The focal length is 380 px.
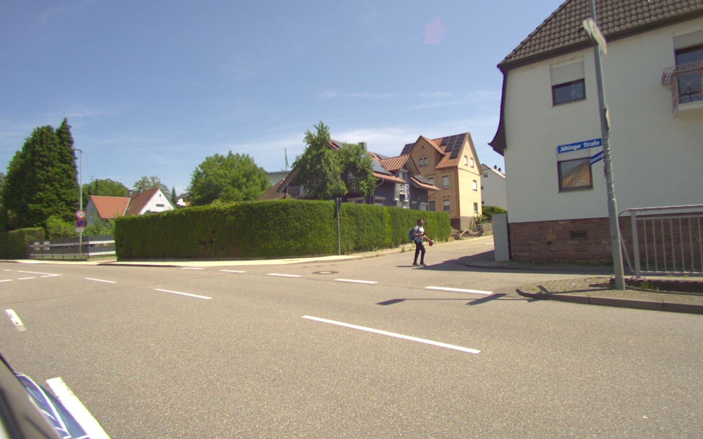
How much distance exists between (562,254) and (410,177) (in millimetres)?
23302

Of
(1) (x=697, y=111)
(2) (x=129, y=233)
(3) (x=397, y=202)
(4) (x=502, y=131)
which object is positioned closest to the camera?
(1) (x=697, y=111)

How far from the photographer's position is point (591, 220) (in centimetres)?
1200

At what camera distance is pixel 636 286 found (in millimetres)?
6871

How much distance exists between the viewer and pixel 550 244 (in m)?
12.7

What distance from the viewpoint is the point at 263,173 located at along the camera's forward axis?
239ft

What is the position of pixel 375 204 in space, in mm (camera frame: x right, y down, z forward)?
(1899, -1213, 30010)

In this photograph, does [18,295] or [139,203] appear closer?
[18,295]

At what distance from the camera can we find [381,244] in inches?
995

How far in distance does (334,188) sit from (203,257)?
8.34 m

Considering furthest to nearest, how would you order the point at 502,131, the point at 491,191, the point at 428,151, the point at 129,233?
the point at 491,191, the point at 428,151, the point at 129,233, the point at 502,131

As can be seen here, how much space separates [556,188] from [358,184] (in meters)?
13.8

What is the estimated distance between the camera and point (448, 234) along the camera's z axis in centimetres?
3554

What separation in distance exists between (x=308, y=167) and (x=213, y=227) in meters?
7.05

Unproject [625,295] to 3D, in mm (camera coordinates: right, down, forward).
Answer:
(4653, 1255, 6422)

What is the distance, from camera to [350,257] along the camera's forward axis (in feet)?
67.4

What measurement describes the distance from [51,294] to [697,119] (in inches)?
710

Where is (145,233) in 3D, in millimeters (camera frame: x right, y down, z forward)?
(-12015, 818, 21890)

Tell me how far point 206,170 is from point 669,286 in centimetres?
6785

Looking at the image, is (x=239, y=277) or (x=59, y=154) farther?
(x=59, y=154)

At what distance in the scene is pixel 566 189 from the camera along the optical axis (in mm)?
12588

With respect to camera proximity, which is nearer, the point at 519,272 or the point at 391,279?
the point at 391,279

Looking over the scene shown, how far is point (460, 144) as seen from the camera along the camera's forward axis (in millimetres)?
51325
